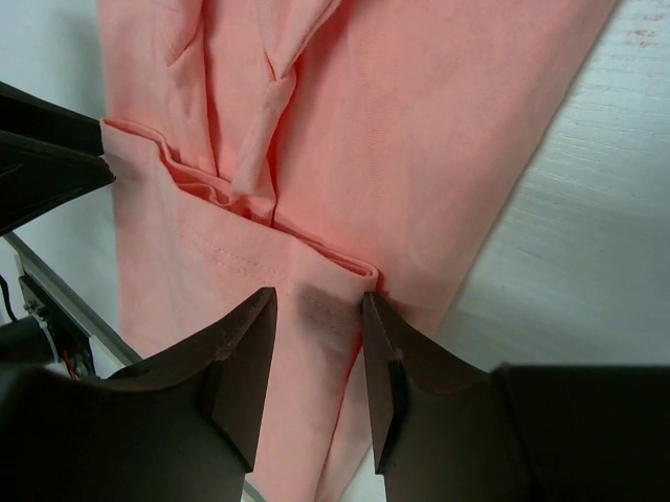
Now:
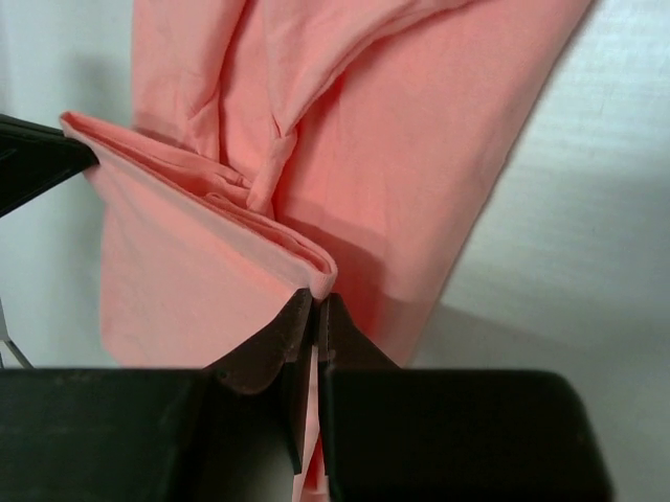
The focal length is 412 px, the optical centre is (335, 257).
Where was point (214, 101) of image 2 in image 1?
moved
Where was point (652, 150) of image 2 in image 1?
out of view
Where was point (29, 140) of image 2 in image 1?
moved
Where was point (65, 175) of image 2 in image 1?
moved
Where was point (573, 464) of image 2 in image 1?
on the gripper
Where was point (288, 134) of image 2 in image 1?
moved
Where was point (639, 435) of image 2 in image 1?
out of view
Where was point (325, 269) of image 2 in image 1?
moved
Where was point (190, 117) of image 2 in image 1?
moved
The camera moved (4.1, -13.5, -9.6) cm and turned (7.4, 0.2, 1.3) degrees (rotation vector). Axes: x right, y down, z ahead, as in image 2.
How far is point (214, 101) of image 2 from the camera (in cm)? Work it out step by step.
In image 1: it moved, so can't triangulate
Depth ≈ 20.9 cm
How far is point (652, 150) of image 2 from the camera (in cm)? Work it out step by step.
In image 1: out of view, so can't triangulate
Depth ≈ 11.0 cm
